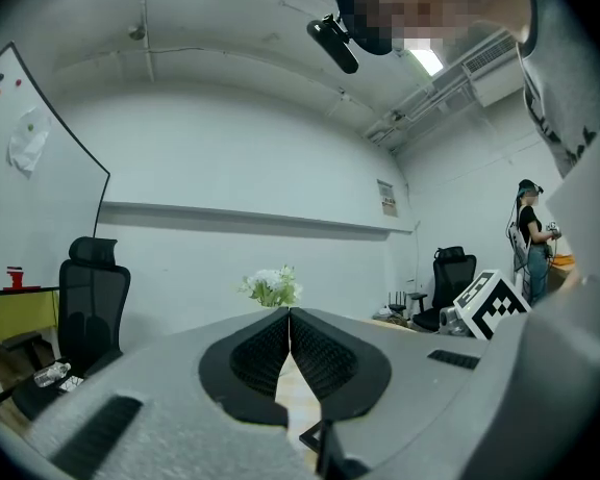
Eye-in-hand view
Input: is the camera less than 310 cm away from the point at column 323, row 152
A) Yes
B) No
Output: A)
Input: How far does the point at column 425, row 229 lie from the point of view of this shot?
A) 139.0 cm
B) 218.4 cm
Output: B)
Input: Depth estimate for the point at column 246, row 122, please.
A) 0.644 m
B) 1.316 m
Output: B)
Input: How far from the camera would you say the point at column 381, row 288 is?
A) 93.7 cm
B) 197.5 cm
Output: B)
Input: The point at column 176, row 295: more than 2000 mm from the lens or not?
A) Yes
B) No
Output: B)
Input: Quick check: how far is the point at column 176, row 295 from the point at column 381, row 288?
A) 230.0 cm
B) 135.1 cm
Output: A)
